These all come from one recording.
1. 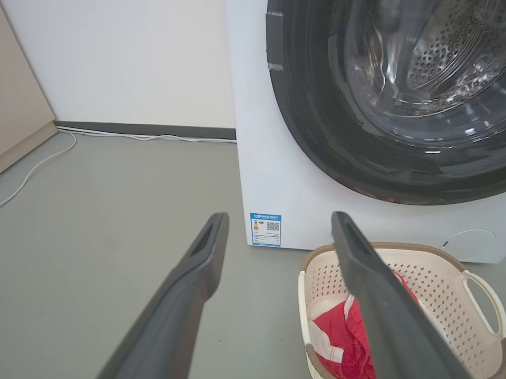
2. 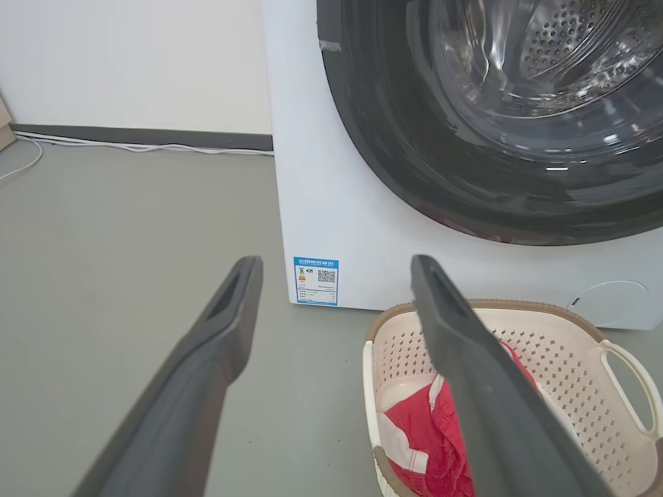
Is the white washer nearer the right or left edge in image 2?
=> right
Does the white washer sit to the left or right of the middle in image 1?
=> right
